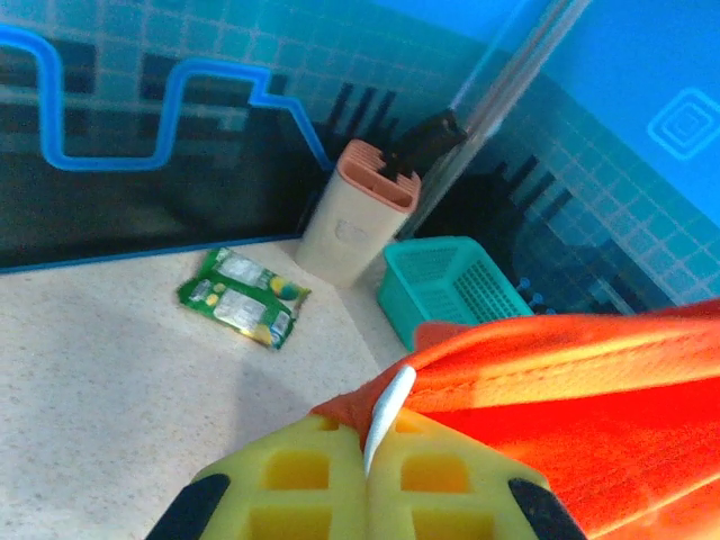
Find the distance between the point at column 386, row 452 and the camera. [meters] 0.069 meters
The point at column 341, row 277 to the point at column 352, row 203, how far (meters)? 0.156 meters
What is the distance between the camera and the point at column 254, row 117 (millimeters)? 571 millimeters
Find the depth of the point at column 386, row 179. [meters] 0.674 meters
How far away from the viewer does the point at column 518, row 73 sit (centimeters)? 73.8 centimeters
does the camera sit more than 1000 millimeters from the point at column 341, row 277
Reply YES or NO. NO
